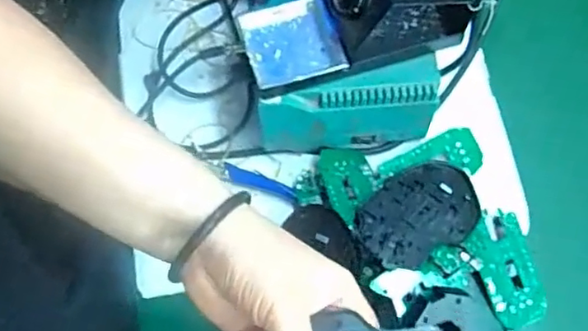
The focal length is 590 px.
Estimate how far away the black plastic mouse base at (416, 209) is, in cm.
47.7
